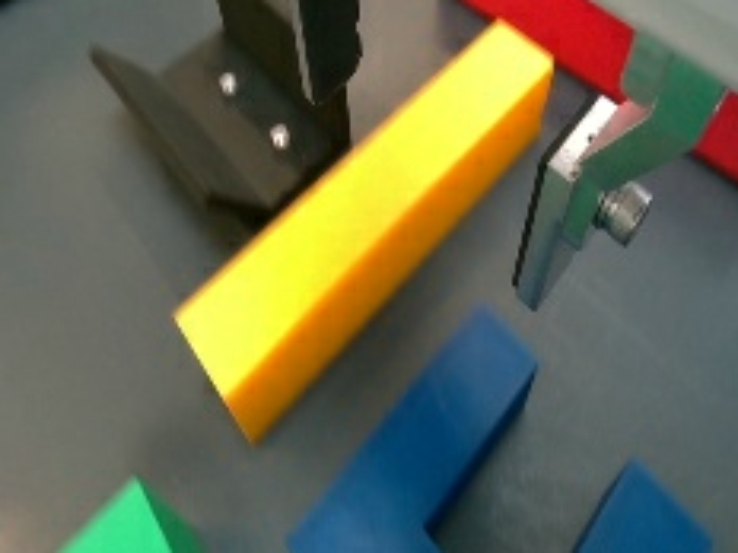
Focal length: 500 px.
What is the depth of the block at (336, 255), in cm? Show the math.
Real size ≈ 19.7 cm
Endpoints: (212, 380), (540, 52)
Size in pixels = √((540 - 212)² + (380 - 52)²) = 464 px
Depth = focal length · real size / size in pixels = 500 · 19.7 / 464 = 21.2 cm
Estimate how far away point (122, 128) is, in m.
0.298
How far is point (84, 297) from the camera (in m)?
0.246
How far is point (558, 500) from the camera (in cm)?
19.6
